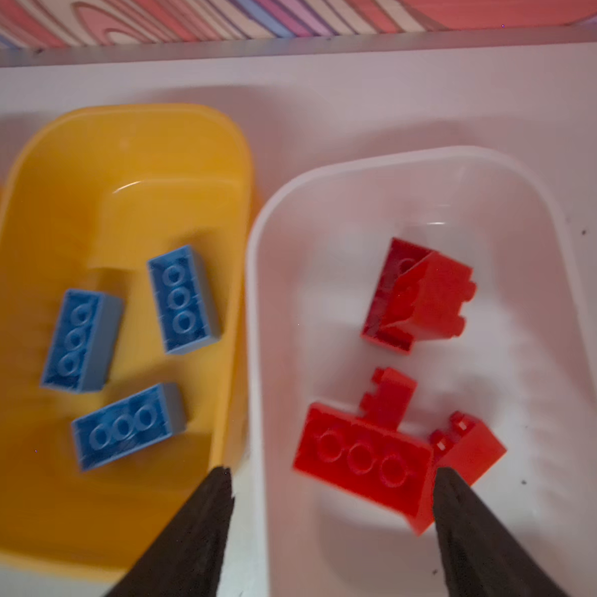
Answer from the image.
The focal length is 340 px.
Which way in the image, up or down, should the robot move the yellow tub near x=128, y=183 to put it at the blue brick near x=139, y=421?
down
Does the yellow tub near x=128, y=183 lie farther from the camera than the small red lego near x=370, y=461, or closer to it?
farther
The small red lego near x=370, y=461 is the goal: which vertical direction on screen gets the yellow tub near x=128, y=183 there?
down
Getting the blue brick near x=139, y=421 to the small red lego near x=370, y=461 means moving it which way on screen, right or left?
right
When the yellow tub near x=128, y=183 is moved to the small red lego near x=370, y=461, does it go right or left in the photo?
right
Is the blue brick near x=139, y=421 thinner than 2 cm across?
No.
